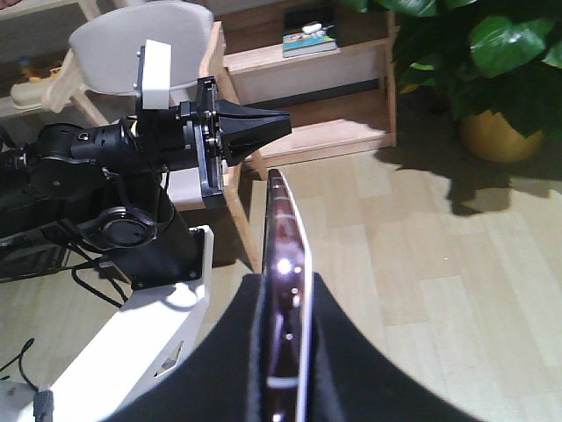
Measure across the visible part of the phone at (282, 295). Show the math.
Real span ≈ 1.2 cm
Edge pixels: (258, 295), (313, 297)
Span in pixels = √((313 - 258)² + (297 - 295)²) = 55 px
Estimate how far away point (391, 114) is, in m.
1.667
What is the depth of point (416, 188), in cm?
160.0
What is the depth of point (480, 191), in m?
1.534
